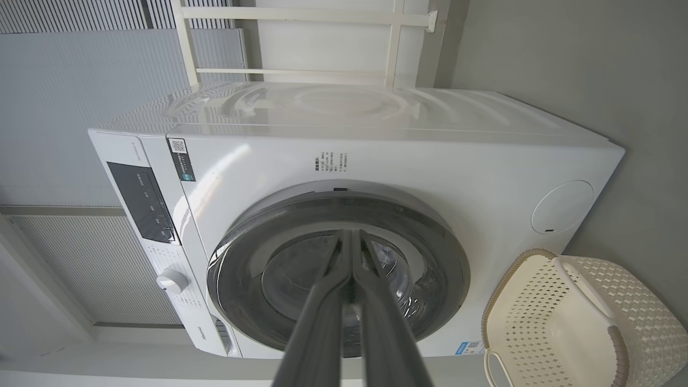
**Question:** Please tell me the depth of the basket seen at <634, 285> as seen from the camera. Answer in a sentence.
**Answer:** Measured from the camera, the basket seen at <634, 285> is 0.333 meters away.

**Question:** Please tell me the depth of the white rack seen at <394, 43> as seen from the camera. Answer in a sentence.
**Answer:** Measured from the camera, the white rack seen at <394, 43> is 1.000 meters away.

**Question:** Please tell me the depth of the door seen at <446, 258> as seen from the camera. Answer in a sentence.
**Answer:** Measured from the camera, the door seen at <446, 258> is 0.400 meters away.

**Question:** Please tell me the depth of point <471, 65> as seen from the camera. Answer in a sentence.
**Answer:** Measured from the camera, point <471, 65> is 0.840 meters away.

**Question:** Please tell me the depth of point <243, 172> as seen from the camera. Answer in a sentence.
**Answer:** Measured from the camera, point <243, 172> is 0.375 meters away.

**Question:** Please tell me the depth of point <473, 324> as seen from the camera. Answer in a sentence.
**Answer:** Measured from the camera, point <473, 324> is 0.589 meters away.

